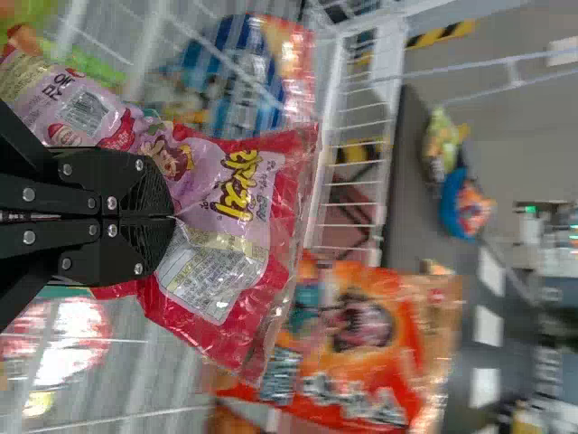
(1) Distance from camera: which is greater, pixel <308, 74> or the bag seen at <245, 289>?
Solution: Pixel <308, 74>, I'd say.
